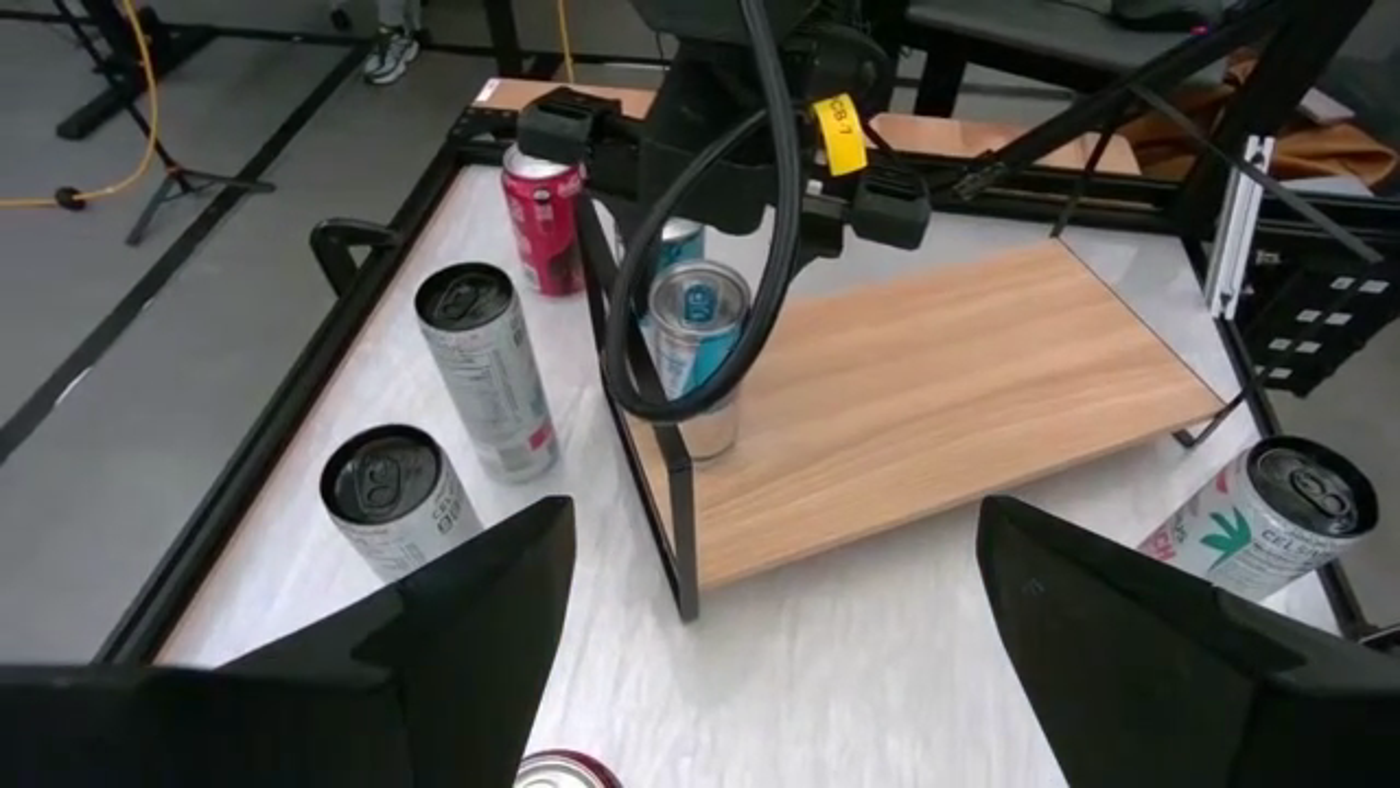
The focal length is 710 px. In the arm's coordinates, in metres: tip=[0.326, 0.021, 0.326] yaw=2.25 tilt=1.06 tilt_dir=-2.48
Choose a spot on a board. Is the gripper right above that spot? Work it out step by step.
Board: at (941, 406)
Spot straight below the gripper: below the image
Gap right in the image ≈ 0.158 m
Gap up in the image ≈ 0.259 m
Image right, in the arm's axes = (cos(yaw), sin(yaw)) = (cos(2.25), sin(2.25)) = (-0.628, 0.778)
Image up, in the arm's axes = (-sin(yaw), cos(yaw)) = (-0.778, -0.628)
Move = gap right × image right + gap up × image up = 0.158 × (-0.628, 0.778) + 0.259 × (-0.778, -0.628) = (-0.301, -0.040) m
New position = tip + move = (0.326, 0.021) + (-0.301, -0.040) = (0.025, -0.019) m
Distance to move = √((-0.301)² + (-0.040)²) = 0.304 m
Lined up (within 0.02 m)? 0.304 ≥ 0.02, so no
